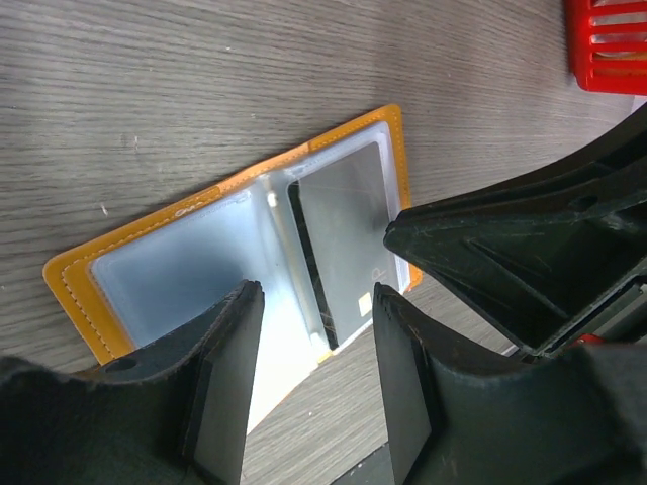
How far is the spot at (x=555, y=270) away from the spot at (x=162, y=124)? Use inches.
6.0 in
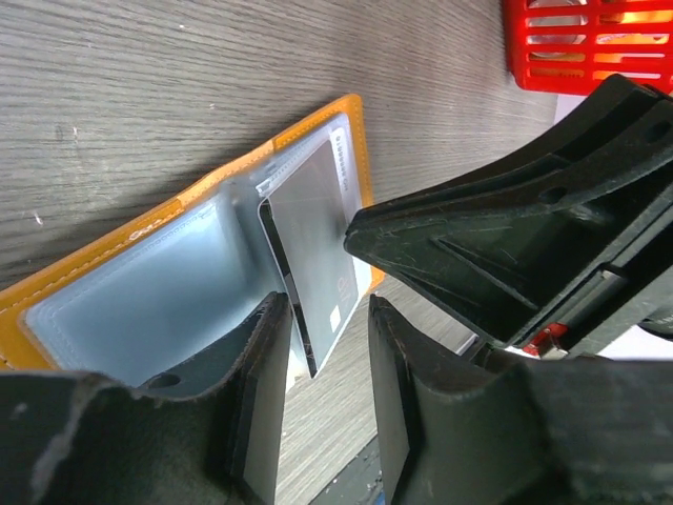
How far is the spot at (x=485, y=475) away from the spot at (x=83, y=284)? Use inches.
4.1 in
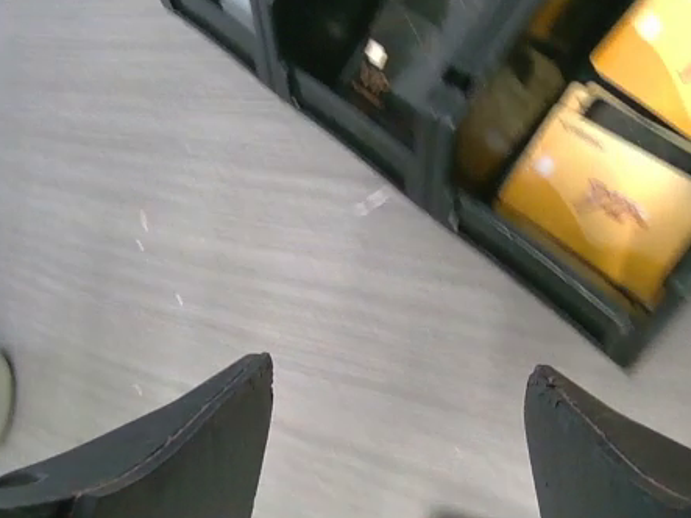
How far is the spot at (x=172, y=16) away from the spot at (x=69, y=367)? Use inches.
10.5 in
